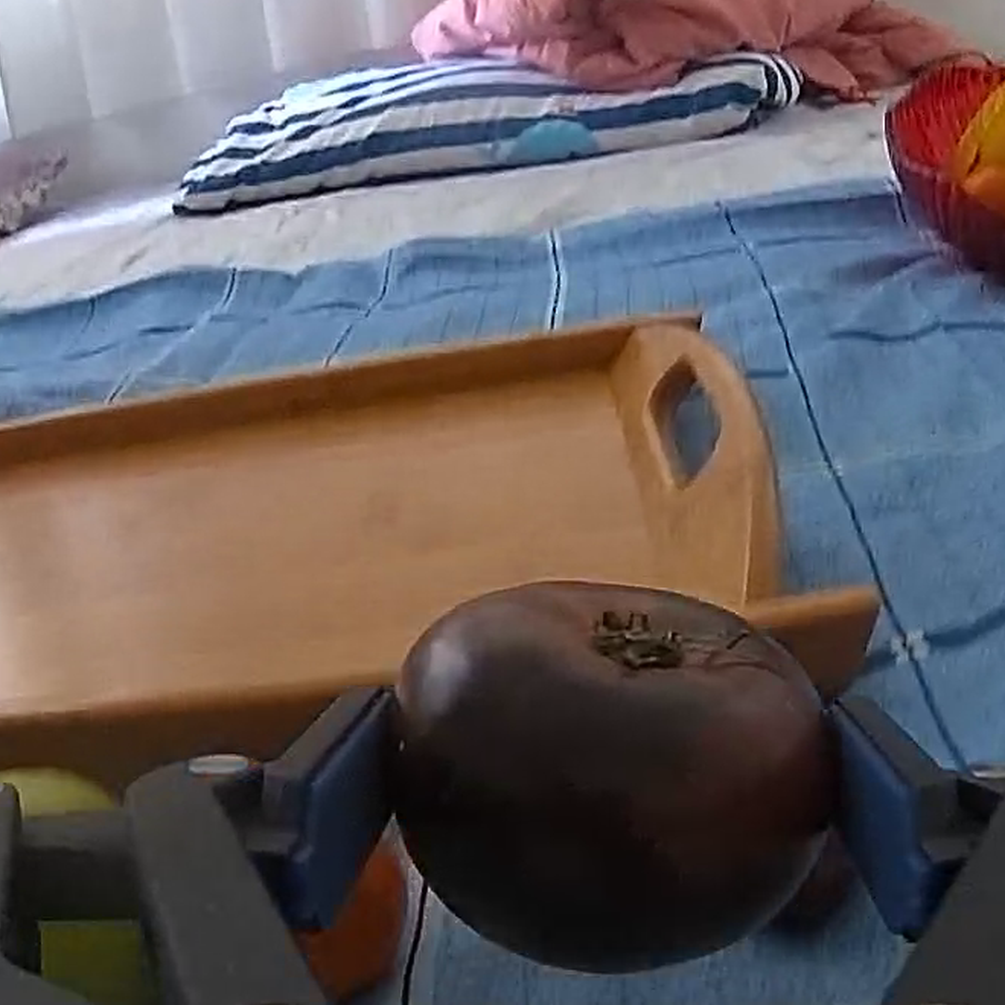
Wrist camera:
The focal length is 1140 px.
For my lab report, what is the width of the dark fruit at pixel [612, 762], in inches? roughly 1.9 inches
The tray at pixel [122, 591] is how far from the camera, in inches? roughly 13.1 inches
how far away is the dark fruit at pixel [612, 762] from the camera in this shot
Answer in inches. roughly 4.5 inches
